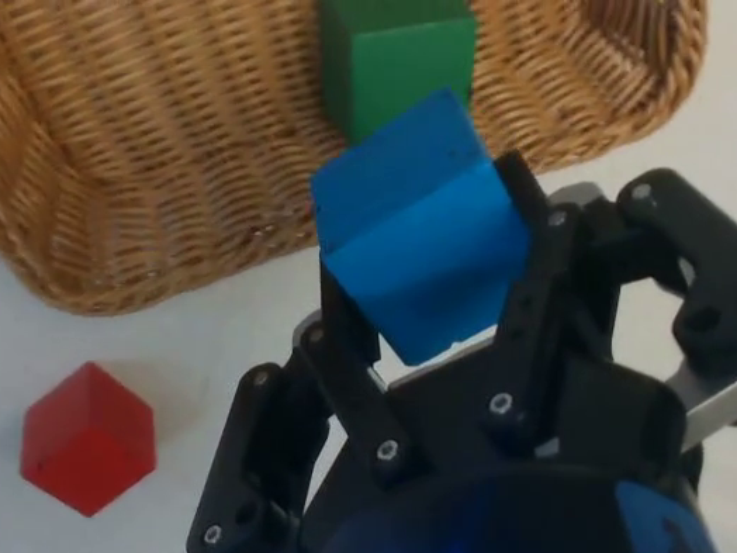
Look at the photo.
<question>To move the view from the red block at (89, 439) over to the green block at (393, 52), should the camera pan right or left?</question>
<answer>right</answer>
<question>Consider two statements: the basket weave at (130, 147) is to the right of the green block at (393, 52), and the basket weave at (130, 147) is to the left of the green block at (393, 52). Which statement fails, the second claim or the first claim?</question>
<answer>the first claim</answer>
